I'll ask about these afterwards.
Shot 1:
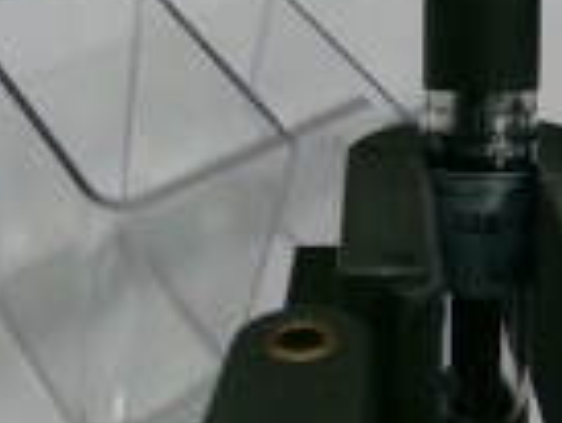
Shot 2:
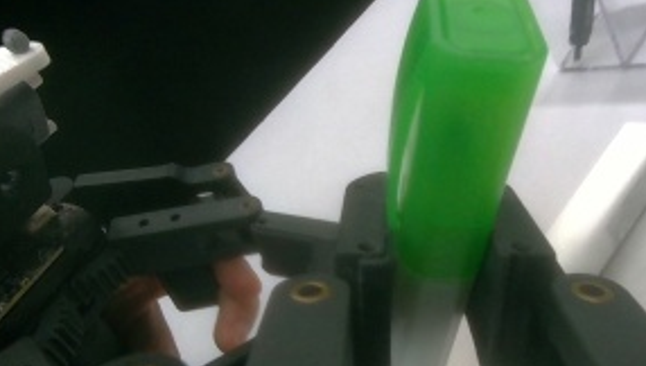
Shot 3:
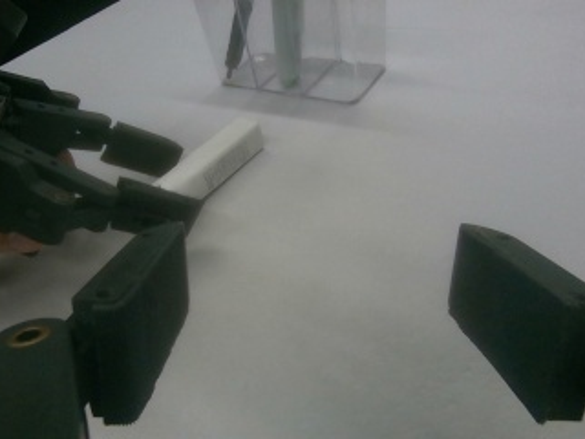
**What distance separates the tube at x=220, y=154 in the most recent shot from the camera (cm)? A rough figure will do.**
23 cm

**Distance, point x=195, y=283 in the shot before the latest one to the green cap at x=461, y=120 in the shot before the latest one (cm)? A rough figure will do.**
14 cm

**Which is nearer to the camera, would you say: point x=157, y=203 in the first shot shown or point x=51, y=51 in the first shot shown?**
Point x=157, y=203 in the first shot shown

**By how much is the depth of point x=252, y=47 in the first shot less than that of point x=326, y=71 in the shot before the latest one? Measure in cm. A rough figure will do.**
27 cm

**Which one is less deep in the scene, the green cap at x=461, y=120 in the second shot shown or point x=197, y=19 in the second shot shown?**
The green cap at x=461, y=120 in the second shot shown

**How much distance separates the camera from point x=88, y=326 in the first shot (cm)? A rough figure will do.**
19 cm

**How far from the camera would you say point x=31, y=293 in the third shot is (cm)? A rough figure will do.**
21 cm

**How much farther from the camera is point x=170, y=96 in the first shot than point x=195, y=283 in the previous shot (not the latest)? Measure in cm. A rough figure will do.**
7 cm

